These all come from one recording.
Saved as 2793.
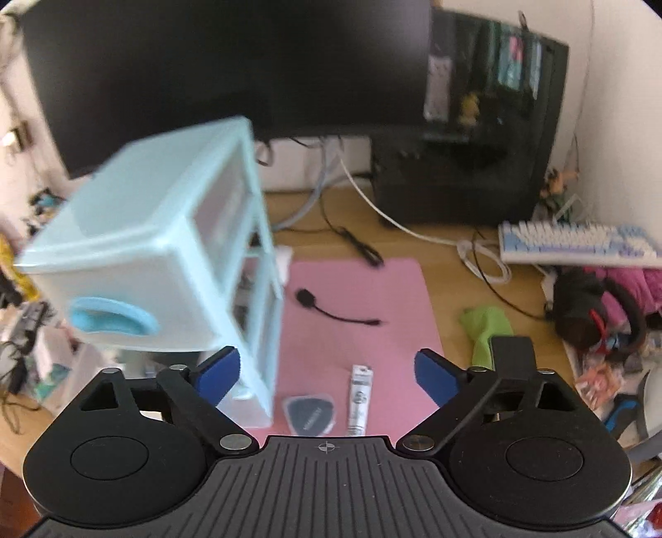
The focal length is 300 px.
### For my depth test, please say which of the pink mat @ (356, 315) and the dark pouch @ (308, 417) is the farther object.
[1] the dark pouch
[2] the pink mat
[2] the pink mat

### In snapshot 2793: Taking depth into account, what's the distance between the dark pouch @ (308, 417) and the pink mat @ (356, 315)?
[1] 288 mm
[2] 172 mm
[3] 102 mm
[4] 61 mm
[2] 172 mm

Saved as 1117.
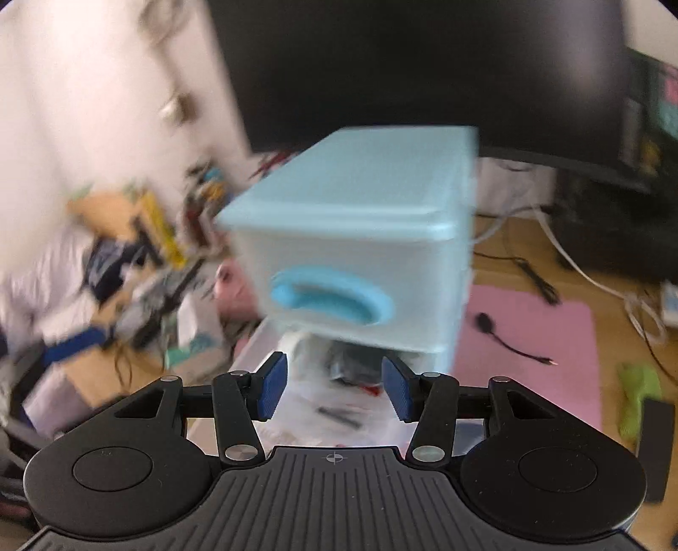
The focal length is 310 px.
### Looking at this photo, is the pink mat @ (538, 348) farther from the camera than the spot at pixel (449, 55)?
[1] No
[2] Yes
[2] Yes

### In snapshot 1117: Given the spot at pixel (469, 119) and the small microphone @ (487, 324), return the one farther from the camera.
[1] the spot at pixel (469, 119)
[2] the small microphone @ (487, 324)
[2] the small microphone @ (487, 324)

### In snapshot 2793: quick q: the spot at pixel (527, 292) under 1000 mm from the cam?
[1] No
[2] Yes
[2] Yes

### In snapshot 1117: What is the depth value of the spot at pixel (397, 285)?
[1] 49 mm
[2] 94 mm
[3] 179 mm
[3] 179 mm

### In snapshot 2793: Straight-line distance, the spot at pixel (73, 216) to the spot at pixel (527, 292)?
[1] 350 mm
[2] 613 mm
[2] 613 mm

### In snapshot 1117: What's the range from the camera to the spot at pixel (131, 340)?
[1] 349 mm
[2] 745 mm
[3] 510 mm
[3] 510 mm

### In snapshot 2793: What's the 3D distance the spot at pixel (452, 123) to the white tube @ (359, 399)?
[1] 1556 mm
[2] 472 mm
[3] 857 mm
[2] 472 mm

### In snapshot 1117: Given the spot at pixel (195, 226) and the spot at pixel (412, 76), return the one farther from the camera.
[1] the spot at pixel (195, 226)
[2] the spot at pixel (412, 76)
[1] the spot at pixel (195, 226)

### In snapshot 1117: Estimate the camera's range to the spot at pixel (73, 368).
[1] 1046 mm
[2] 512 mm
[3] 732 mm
[2] 512 mm

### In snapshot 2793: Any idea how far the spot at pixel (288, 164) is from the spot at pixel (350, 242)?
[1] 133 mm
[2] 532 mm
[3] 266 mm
[3] 266 mm

